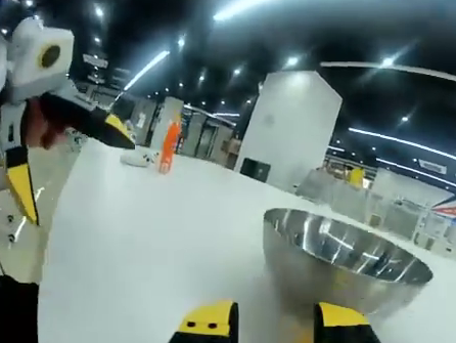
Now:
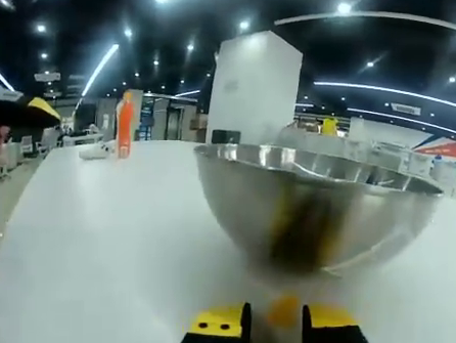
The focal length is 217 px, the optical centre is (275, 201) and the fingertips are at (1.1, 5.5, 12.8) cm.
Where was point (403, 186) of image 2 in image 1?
[402, 273]
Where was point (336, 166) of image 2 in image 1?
[361, 240]
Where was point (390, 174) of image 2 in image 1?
[400, 253]
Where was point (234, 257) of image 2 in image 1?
[269, 294]
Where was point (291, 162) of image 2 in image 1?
[327, 232]
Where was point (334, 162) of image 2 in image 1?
[360, 236]
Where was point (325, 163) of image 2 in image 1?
[353, 236]
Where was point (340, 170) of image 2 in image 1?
[363, 244]
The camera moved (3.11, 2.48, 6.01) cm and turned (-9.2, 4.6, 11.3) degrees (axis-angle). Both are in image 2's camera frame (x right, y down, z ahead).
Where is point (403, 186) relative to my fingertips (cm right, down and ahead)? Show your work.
Match in image 1: (402, 273)
Lens distortion: too large to triangulate
Depth by eye ≈ 17.1 cm
Right of the camera ≈ 11.5 cm
Down from the camera ≈ -1.3 cm
From the fingertips = (right, down, depth) - fingertips = (11.5, -1.3, 17.1) - (1.1, 5.5, 12.8) = (10.4, -6.8, 4.3) cm
Between the fingers? no
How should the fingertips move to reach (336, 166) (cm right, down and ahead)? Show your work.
Match in image 1: (361, 240)
Lens distortion: too large to triangulate
Depth by eye ≈ 23.6 cm
Right of the camera ≈ 6.9 cm
Down from the camera ≈ -3.9 cm
From the fingertips = (right, down, depth) - fingertips = (6.9, -3.9, 23.6) - (1.1, 5.5, 12.8) = (5.8, -9.4, 10.8) cm
Between the fingers? no
